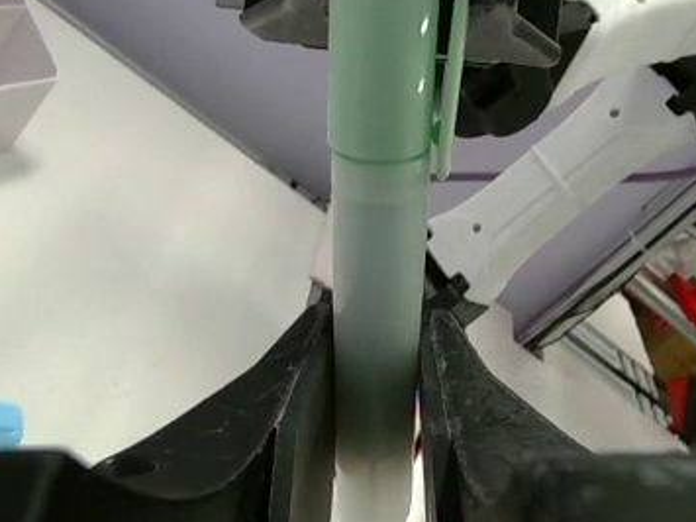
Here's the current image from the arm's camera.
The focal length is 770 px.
The estimated depth of the spot at pixel <604, 309> from the camera is one hundred twenty-one centimetres.
As far as I can tell, the spot at pixel <181, 430> is eight centimetres from the camera.
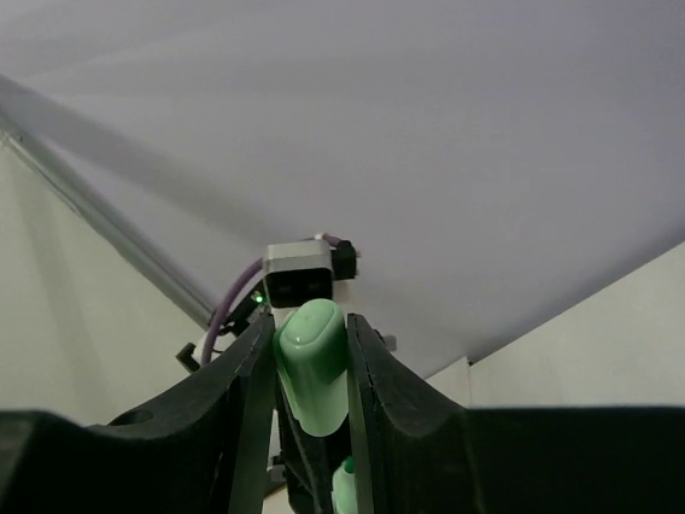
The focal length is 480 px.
The estimated depth of the spot at pixel <338, 7> from the camera is sixty-one centimetres.
As far as I can tell, the spot at pixel <204, 272> is eighty-five centimetres from the camera.
